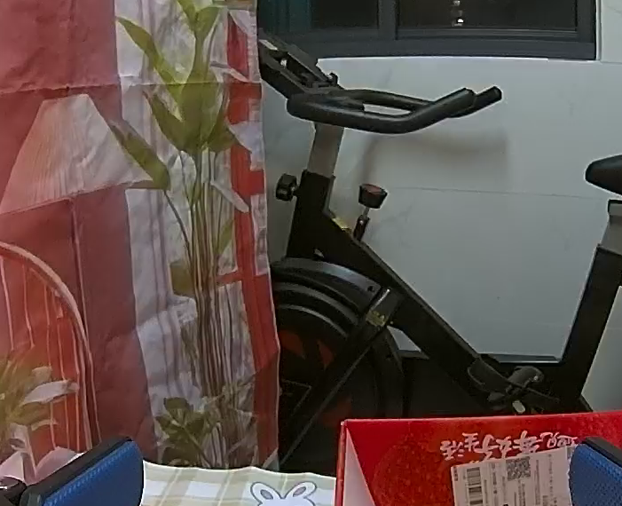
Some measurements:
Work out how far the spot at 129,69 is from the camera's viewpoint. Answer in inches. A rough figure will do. Around 33 inches.
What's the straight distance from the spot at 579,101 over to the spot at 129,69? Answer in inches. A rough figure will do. It comes to 38 inches.
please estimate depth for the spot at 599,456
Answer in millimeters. Somewhere near 122 millimeters.
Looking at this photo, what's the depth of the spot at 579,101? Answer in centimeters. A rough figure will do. Its depth is about 135 centimeters.
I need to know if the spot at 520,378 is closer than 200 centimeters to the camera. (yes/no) yes
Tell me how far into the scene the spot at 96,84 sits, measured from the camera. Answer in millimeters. Looks like 786 millimeters.
